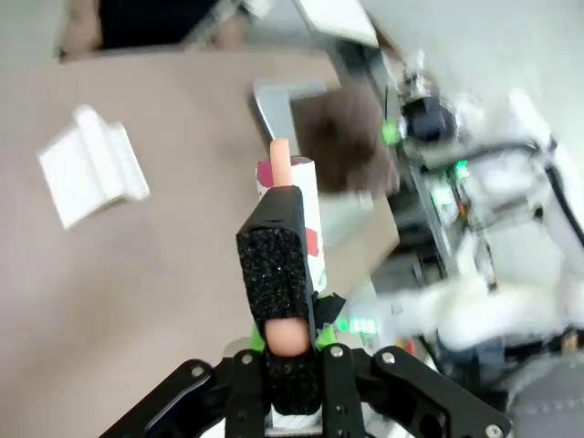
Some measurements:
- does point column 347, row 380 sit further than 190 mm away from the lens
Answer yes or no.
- No.
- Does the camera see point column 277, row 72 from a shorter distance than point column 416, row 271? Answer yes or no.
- Yes.
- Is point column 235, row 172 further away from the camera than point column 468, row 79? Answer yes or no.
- No.
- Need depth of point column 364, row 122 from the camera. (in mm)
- 423 mm.
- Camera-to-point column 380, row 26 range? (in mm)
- 3133 mm.
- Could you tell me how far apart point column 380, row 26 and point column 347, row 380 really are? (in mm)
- 3988 mm.
